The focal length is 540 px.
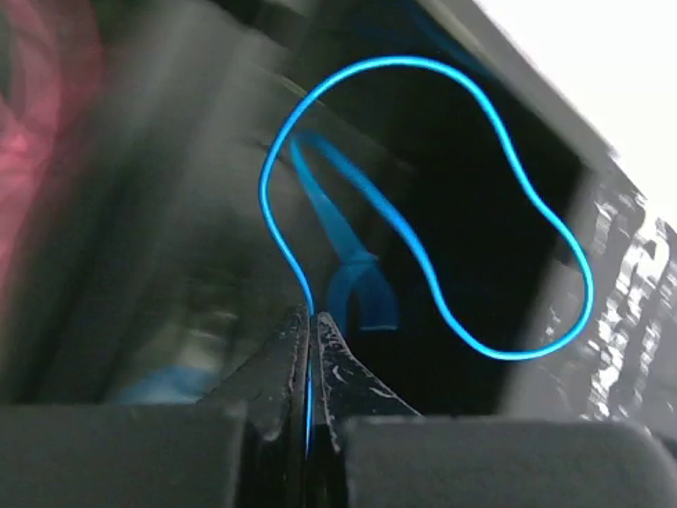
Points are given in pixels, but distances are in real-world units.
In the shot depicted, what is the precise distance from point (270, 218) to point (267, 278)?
2.0cm

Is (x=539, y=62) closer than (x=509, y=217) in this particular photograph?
No

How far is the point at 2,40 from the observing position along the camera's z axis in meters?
0.132

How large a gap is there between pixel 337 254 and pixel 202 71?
0.378 feet

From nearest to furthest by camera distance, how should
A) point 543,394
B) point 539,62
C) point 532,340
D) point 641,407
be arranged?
point 532,340 < point 539,62 < point 543,394 < point 641,407

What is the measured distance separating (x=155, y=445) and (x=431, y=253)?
16.9 centimetres

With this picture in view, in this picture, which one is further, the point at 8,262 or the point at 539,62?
the point at 539,62

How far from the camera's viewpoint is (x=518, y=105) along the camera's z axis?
0.139 meters

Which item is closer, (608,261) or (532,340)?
(532,340)

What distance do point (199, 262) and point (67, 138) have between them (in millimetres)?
53

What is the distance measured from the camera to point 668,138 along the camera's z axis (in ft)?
0.989

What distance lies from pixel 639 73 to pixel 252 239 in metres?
0.222

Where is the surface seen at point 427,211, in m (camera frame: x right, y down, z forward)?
(0.033, -0.016, 0.203)

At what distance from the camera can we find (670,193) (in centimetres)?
33.2

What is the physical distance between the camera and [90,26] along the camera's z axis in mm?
143

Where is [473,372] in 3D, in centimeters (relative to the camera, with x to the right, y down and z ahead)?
(4.2, 3.7, 17.1)

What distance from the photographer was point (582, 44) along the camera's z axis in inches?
9.74

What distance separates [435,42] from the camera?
5.03 inches

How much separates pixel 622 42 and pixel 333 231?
18.0 centimetres

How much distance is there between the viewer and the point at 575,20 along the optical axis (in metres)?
0.240

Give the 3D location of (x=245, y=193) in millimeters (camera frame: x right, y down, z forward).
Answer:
(-30, -20, 175)

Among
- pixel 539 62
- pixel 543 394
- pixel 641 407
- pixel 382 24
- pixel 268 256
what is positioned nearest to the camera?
pixel 382 24

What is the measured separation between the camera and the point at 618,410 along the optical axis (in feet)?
1.139
